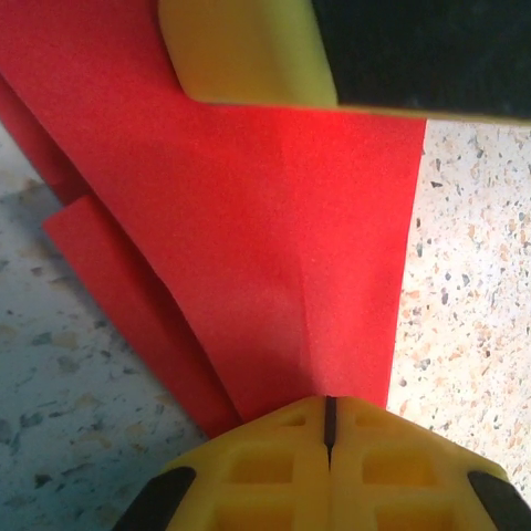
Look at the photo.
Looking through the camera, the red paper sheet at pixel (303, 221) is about 3.5 in away.
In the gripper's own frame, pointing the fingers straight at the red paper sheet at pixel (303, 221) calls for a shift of 0.2 in to the left and 1.6 in up.
